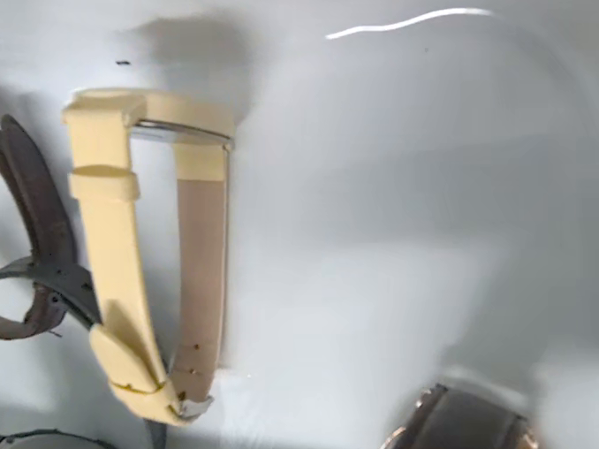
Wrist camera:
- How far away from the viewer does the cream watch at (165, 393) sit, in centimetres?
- 14.3 cm
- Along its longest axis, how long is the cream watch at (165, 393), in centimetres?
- 7.2 cm
